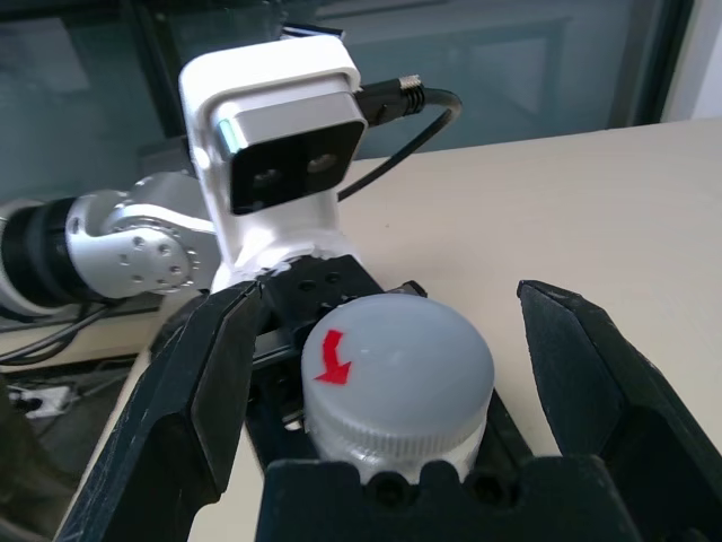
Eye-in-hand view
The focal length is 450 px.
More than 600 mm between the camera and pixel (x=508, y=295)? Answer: no
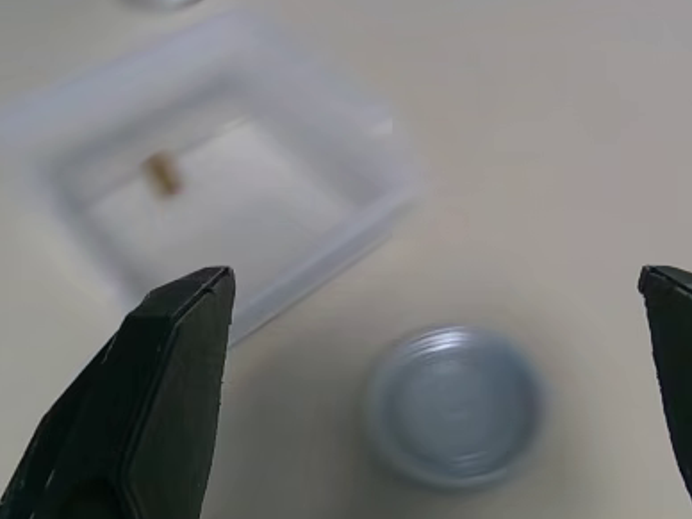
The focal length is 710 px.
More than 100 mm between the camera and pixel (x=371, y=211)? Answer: yes
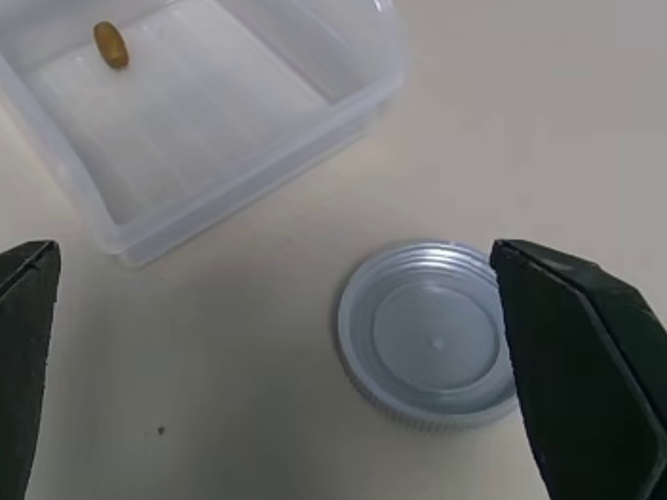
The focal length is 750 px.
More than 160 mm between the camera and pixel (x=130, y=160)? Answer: yes
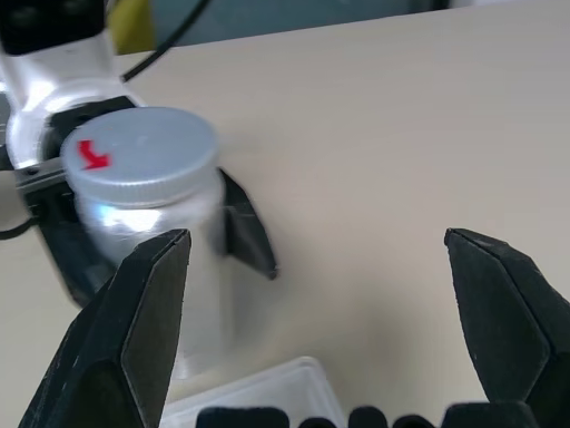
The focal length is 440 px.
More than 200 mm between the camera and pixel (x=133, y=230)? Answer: no
